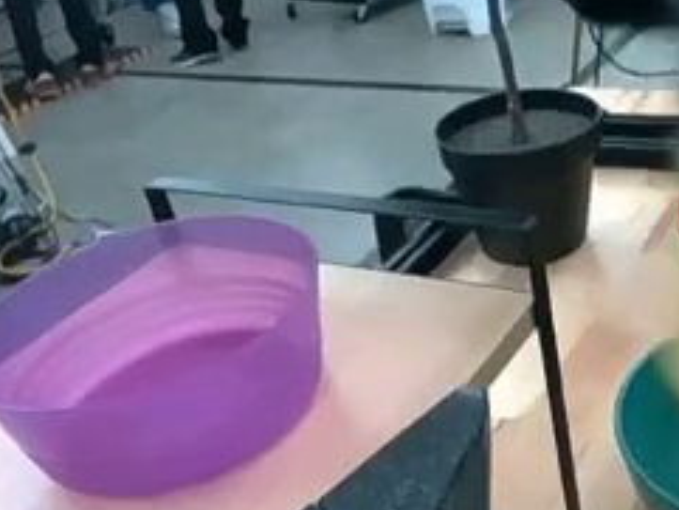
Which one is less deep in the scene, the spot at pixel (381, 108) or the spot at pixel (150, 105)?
The spot at pixel (381, 108) is nearer.
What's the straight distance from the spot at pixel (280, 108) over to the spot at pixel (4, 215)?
Just about 1.10 m.
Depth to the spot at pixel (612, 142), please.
Roughly 0.78 m from the viewpoint.
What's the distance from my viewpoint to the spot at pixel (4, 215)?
It's about 3.42 m away.
